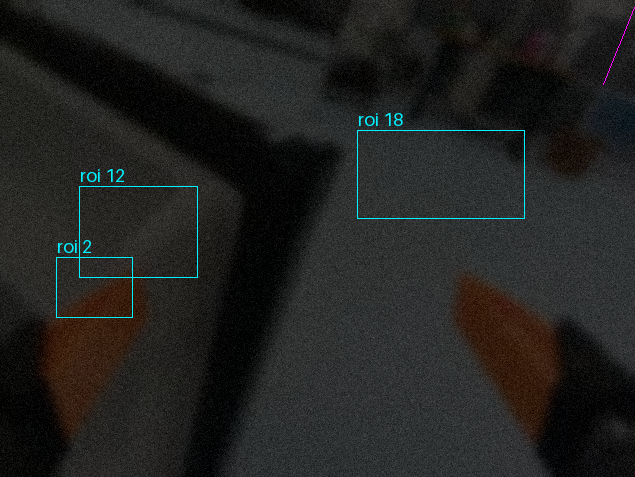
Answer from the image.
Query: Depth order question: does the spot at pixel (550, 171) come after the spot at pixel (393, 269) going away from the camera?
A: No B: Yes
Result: B
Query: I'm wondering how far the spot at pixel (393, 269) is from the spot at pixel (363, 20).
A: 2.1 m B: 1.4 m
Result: A
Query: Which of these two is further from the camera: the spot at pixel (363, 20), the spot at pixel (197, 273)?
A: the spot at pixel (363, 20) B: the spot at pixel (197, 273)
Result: A
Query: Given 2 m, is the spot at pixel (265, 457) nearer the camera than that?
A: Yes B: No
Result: A
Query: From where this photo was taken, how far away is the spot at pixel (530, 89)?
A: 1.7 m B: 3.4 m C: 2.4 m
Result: B
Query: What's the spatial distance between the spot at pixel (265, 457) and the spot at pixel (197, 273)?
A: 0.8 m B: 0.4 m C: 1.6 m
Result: A
